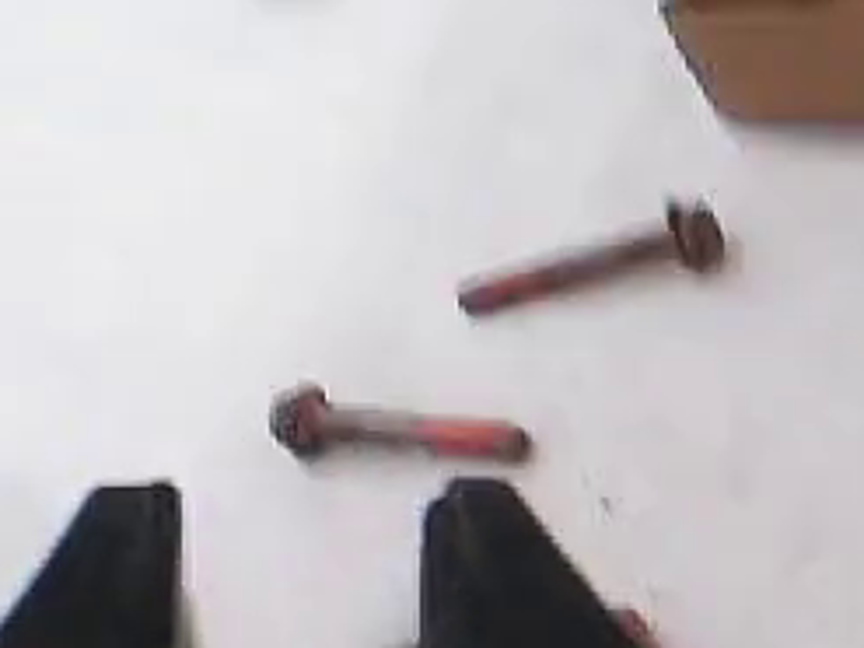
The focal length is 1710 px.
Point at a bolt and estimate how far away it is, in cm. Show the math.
Position in the image: (694, 243)
Edges: (473, 281), (723, 231)
Span in the image = √((723 - 473)² + (281 - 231)²) = 255 px
Real span ≈ 6.8 cm
Depth = focal length × real span / span in the image = 1710 × 6.8 / 255 = 45.6 cm
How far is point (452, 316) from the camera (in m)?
0.45
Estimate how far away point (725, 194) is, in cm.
43.1
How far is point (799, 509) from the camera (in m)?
0.36
